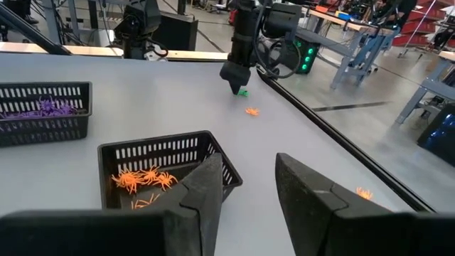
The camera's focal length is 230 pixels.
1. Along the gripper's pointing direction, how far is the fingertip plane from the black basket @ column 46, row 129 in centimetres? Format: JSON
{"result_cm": 20.8}
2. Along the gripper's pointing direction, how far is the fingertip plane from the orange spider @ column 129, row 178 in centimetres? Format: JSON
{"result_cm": 16.2}
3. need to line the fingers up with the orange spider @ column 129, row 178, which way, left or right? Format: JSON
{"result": "left"}
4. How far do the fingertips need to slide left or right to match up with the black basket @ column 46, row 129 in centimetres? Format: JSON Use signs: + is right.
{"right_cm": -26.9}
